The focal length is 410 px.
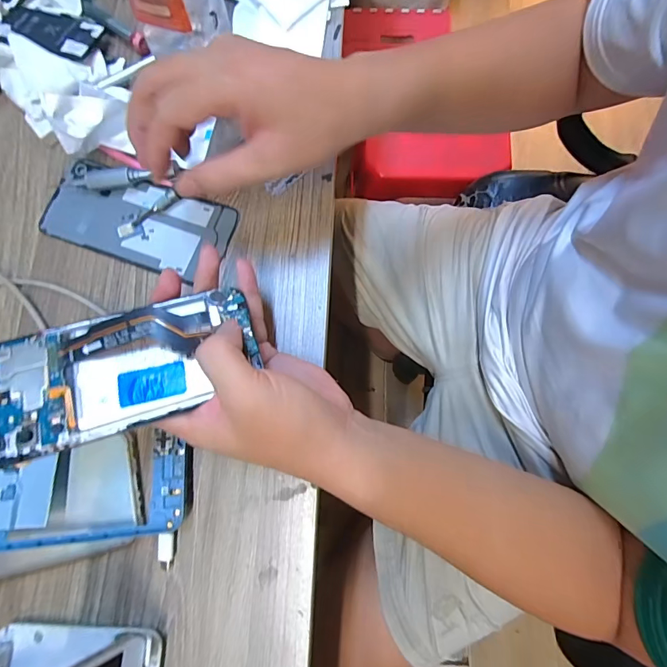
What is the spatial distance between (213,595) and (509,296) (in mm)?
364

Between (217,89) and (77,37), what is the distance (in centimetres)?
23.6

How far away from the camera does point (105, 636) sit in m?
0.28

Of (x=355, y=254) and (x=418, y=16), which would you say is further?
(x=418, y=16)

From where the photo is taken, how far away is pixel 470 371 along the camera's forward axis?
45.5cm

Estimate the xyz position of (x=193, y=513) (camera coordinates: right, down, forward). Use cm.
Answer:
(-9.7, 12.4, 29.8)

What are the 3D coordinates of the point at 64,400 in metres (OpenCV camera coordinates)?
(-0.152, 0.037, 0.240)

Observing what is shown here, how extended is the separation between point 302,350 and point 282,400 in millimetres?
93

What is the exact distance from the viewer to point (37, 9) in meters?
0.37

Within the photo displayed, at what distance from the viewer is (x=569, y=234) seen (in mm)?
358

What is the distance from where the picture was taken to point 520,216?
0.47m

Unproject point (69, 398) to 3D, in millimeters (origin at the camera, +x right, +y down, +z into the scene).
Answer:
(-150, 36, 241)

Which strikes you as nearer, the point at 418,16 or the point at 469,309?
the point at 469,309

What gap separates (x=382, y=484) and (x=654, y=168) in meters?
0.27

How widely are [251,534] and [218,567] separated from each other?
29 millimetres

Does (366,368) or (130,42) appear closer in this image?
(130,42)

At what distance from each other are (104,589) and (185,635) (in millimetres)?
63

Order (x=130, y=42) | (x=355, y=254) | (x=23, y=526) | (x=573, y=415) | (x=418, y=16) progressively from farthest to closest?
(x=418, y=16) → (x=355, y=254) → (x=130, y=42) → (x=573, y=415) → (x=23, y=526)

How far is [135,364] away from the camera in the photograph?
0.25 m

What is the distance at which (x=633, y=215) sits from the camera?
26.3cm

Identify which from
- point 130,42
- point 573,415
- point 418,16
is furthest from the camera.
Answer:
point 418,16

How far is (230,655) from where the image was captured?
283 mm

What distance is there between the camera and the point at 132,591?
0.956ft
